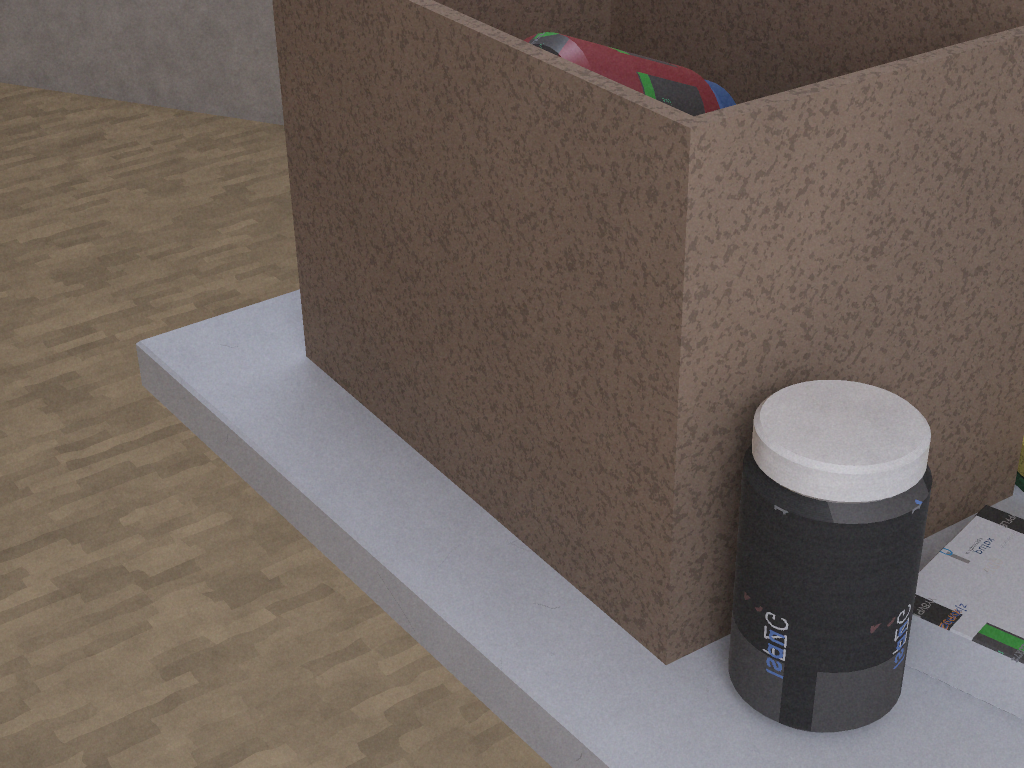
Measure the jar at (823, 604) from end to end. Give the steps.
Physical size ≈ 12.7 cm
Edge pixels: (811, 731), (846, 381)
Size in the image = √((846 - 811)² + (731 - 381)²) = 352 px
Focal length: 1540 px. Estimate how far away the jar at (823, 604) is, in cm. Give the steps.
Distance = focal length × physical size / size in the image = 1540 × 12.7 / 352 = 55.6 cm
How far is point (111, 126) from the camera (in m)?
3.669
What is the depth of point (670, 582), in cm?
57.6
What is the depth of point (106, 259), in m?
3.037
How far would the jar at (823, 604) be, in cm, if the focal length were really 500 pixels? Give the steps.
Distance = focal length × physical size / size in the image = 500 × 12.7 / 352 = 18.0 cm
